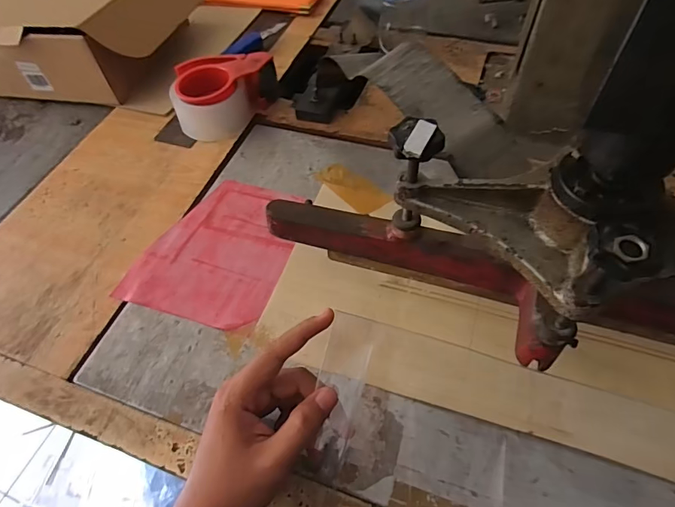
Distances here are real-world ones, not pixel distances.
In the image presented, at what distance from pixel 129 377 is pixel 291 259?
0.643 feet

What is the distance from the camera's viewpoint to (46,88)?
26.55 inches

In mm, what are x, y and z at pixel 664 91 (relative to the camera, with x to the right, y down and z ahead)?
(147, -73, 203)

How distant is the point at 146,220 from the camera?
1.688 feet

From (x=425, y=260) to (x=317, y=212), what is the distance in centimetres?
10.6

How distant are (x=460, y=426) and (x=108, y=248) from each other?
422 millimetres

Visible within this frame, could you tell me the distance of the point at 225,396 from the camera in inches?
11.41

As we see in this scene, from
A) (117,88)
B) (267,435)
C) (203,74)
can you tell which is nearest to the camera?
(267,435)

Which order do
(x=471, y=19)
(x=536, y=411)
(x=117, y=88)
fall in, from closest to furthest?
(x=536, y=411) < (x=117, y=88) < (x=471, y=19)

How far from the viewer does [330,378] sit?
1.264 ft

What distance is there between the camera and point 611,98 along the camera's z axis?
0.21m

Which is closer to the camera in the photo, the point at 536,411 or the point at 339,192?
the point at 536,411

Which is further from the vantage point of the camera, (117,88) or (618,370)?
(117,88)

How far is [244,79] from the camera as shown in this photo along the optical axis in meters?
0.60

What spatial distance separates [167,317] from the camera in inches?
16.96

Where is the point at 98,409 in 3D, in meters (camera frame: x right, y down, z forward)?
(-0.218, 0.143, 0.377)

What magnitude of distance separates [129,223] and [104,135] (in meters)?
0.19

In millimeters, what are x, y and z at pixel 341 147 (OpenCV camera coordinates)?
(4, -141, 583)

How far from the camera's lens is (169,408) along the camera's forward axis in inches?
14.68

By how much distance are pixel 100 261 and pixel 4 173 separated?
0.24 m

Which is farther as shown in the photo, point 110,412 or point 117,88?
point 117,88

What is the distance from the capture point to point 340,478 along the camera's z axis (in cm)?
33.8

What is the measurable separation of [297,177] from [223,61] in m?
0.21
